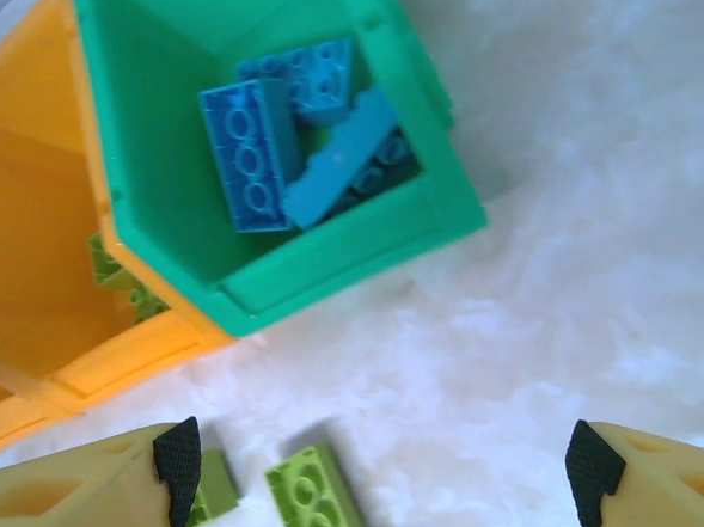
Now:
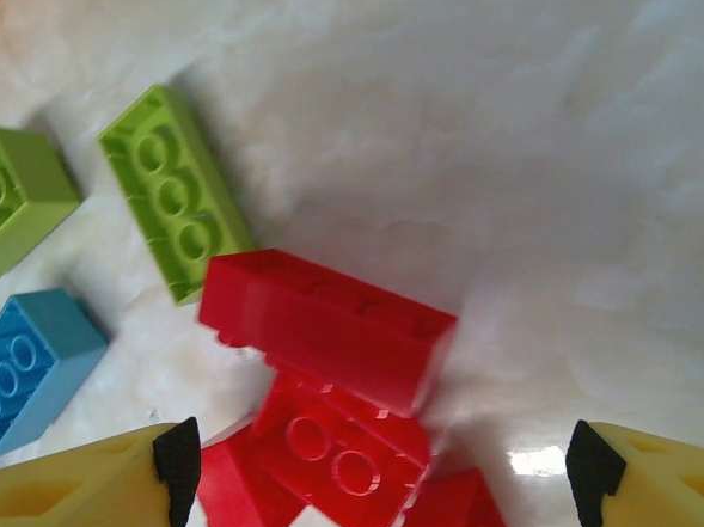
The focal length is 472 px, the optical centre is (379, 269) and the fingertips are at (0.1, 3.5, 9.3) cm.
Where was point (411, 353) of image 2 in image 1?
out of view
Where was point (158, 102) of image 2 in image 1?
[310, 451]
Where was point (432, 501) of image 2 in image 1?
out of view
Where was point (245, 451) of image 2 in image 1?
out of view
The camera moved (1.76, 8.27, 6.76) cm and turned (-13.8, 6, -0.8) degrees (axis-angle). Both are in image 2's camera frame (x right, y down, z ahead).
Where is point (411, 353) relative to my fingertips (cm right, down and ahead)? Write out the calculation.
Match in image 1: out of view, so can't triangulate
Estimated depth ≈ 10.7 cm
Right of the camera = (x - centre x) · depth / focal length = (411 - 379) · 10.7 / 472 = 0.7 cm
Down from the camera = (y - centre y) · depth / focal length = (353 - 269) · 10.7 / 472 = 1.9 cm
Offset = (right, down, depth) - fingertips = (0.7, 1.9, 10.7) - (0.1, 3.5, 9.3) = (0.6, -1.6, 1.4) cm
Is that point where the fingertips would close? no
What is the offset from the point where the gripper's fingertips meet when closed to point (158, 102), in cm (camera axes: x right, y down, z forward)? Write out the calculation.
Match in image 1: (310, 451)
Lens distortion: small
Corrected for the turn = (310, 451) rotated by (13.8, -6, 0.8) degrees = (262, 330)
Shift in y = 330 - 102 = 228 px
Pixels from centre = 330 - 269 = 61 px
Depth = (focal length · move down - pixels from centre · move ahead) / shift = (472 · 8.27 - 61 · 6.76) / 228 = (3903.44 - 412.36) / 228 = 3491.08 / 228 = 15.3 cm
Right of the camera = (x - centre x) · depth / focal length = (158 - 379) · 15.3 / 472 = -7.2 cm
Down from the camera = (y - centre y) · depth / focal length = (102 - 269) · 15.3 / 472 = -5.4 cm
Offset = (right, down, depth) - fingertips = (-7.2, -5.4, 15.3) - (0.1, 3.5, 9.3) = (-7.3, -8.9, 6.0) cm
Is that point where the fingertips would close? no
